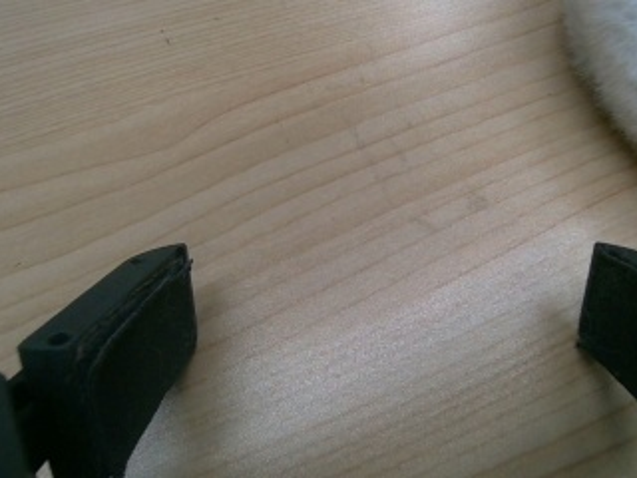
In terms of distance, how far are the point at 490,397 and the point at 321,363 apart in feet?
0.124

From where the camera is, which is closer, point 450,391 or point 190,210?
point 450,391

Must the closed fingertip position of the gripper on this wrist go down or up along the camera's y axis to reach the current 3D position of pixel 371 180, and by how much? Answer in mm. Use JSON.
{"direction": "up", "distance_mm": 24}

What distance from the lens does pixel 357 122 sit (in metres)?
0.129

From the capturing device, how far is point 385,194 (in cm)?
11.7

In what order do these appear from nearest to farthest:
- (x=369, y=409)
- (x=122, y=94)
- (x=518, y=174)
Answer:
1. (x=369, y=409)
2. (x=518, y=174)
3. (x=122, y=94)

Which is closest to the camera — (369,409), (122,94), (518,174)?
(369,409)

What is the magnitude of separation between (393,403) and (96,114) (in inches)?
4.75

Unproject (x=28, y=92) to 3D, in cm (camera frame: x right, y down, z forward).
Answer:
(-9.2, -4.7, 14.2)

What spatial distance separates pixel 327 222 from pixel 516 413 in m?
0.063

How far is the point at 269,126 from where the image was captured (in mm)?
130

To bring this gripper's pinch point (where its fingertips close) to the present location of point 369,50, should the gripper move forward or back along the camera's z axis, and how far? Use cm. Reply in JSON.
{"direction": "forward", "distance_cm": 3.0}

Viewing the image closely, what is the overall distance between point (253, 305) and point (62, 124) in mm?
86

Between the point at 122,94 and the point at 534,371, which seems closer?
the point at 534,371

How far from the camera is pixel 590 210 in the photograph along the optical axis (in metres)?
0.110

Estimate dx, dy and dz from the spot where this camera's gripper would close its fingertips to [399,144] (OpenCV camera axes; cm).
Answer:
(0.7, -3.5, 1.1)

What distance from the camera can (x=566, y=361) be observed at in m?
0.094

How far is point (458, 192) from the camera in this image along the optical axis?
116mm

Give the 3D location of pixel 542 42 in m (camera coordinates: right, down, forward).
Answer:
(0.075, -0.066, 0.140)

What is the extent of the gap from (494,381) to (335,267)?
0.045m

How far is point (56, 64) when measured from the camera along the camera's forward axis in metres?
0.148

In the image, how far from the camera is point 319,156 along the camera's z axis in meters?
0.124

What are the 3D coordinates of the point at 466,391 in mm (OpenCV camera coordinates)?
(33, 33, 93)

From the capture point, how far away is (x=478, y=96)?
0.429ft

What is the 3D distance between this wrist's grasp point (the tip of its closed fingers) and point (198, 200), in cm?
5.2

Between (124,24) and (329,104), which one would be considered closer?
(329,104)
